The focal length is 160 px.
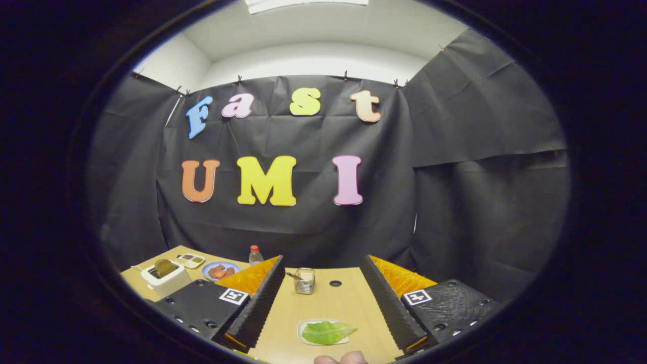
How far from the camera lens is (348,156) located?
2.954ft

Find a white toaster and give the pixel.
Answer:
[164,278]

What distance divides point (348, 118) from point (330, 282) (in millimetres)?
1025

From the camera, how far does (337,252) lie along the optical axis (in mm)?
920

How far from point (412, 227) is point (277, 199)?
2.695 ft

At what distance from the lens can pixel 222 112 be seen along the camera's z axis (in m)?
0.840

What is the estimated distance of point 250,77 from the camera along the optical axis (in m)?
0.856

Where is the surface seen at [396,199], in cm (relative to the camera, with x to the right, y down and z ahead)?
(39.3, 9.5, 88.9)

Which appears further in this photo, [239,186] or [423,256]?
[239,186]

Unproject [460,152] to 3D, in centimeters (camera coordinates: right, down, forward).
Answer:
(58.1, -16.2, 52.0)

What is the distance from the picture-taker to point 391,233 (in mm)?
897

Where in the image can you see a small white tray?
(303, 337)

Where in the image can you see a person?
[339, 359]

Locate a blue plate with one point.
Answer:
(220, 271)

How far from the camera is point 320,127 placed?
0.916 m

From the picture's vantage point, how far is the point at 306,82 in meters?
0.888

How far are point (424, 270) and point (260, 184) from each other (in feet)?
3.633

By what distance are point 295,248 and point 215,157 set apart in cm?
83.5

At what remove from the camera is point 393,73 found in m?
0.910

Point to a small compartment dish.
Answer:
[190, 260]

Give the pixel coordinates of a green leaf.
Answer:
(327,332)
